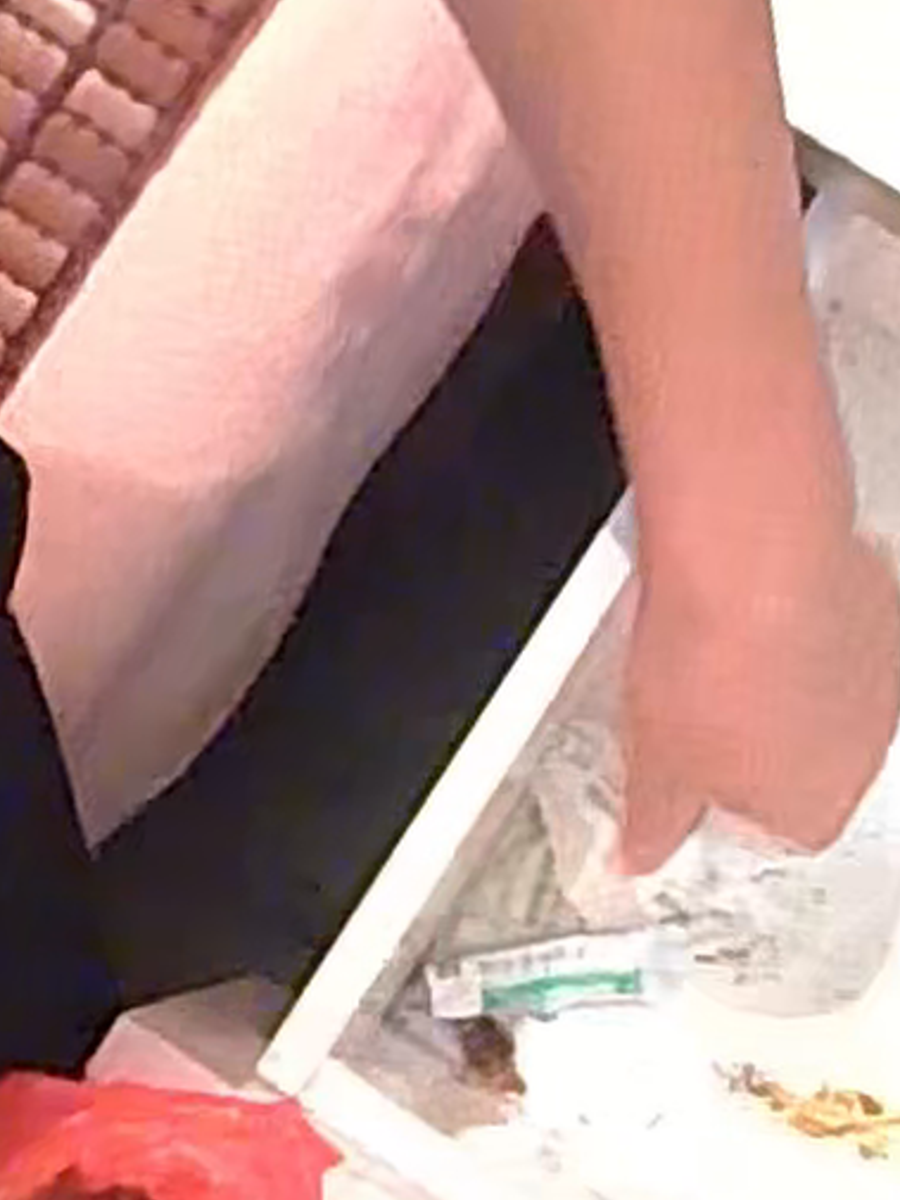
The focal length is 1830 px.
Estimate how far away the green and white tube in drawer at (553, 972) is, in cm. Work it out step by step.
Edge pixels: (428, 998), (678, 960)
Physical size ≈ 7.9 cm
Apparent size = sqrt((678 - 428)^2 + (998 - 960)^2) = 253 px
Depth = focal length * physical size / apparent size = 1830 * 7.9 / 253 = 57.1 cm
